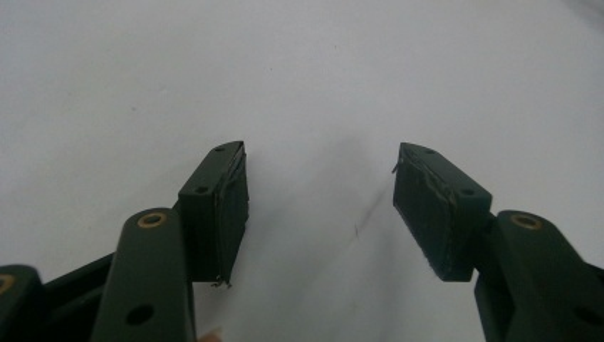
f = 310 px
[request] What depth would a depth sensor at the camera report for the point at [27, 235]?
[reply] 9.7 cm
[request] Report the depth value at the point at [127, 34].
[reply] 12.0 cm
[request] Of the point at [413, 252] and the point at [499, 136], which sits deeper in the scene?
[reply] the point at [499, 136]
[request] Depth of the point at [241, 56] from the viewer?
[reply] 12.6 cm
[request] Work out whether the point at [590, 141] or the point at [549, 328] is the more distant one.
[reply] the point at [590, 141]
